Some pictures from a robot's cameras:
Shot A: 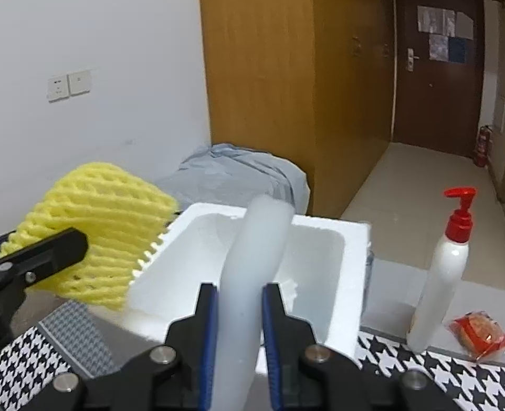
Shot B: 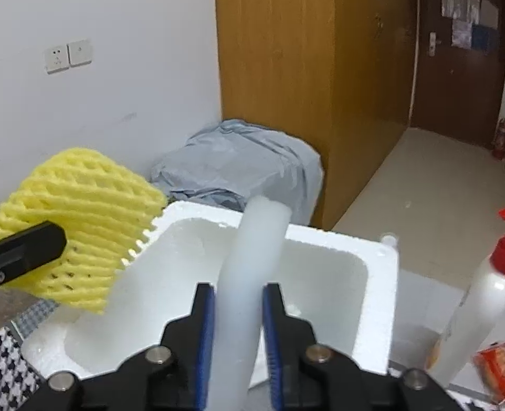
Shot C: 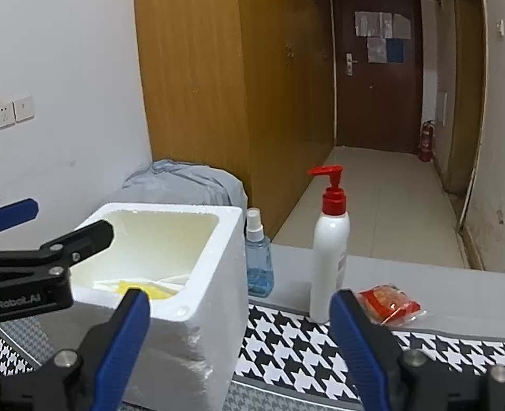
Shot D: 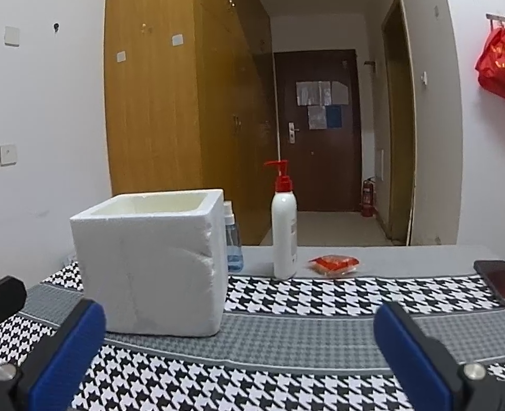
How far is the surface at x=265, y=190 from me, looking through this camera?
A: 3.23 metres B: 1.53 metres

A

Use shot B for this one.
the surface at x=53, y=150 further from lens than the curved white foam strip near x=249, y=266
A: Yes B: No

A

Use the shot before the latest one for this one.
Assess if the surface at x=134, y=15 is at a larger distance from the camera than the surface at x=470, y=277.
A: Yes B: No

A

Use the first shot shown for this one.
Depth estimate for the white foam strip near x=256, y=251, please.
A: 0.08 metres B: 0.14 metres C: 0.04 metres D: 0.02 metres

B

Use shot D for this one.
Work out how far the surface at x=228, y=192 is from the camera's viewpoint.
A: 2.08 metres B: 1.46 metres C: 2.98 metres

A

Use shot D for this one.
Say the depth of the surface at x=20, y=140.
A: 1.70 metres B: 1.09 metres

B

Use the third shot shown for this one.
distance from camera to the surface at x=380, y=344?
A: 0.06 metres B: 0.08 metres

B

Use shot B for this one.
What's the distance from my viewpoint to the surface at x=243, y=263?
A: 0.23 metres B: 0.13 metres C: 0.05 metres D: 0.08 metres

B

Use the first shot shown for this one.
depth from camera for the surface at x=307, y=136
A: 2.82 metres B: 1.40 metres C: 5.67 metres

B

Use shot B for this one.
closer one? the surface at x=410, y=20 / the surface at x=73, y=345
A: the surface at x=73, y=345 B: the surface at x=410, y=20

A

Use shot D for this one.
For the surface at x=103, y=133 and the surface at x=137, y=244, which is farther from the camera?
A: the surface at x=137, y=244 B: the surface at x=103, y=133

B

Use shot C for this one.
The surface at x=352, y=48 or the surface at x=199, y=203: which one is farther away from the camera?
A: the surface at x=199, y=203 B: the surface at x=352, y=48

B

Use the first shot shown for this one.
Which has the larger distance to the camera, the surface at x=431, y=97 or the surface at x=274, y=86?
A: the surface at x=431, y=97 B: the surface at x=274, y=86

A

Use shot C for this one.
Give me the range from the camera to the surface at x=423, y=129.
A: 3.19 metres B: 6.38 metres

A

